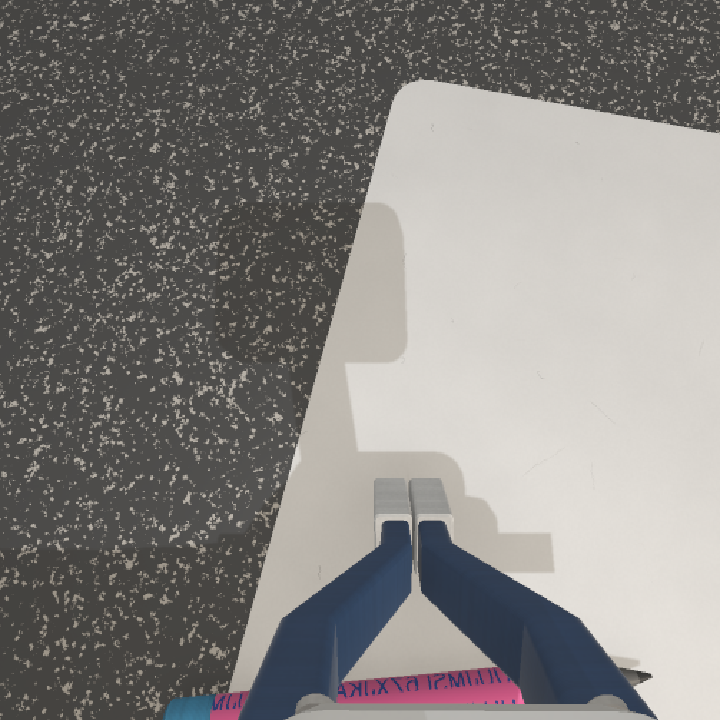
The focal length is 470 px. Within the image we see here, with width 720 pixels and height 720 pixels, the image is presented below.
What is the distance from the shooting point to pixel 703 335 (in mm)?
151

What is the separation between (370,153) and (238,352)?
0.09m

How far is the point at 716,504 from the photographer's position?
13.9 cm

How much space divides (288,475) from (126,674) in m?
0.07

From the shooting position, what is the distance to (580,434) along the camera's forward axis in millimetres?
145

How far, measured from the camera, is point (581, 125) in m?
0.17

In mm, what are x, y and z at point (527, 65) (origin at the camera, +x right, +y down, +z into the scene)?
(64, -112, 178)

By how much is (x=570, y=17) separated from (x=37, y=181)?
0.21 meters

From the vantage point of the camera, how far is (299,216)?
0.17 meters

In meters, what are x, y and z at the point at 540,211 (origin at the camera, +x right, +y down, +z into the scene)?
(0.063, -0.052, 0.163)

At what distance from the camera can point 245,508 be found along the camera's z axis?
0.468 ft

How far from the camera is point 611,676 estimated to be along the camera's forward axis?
70 mm

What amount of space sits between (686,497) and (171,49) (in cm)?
24.2

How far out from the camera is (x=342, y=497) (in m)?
0.14

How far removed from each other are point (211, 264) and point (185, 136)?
0.05 metres

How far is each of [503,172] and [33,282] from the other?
0.17 metres

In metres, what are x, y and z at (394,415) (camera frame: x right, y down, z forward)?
(0.011, 0.018, 0.148)

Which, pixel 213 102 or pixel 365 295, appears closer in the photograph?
pixel 365 295

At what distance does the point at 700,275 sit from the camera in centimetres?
15.6
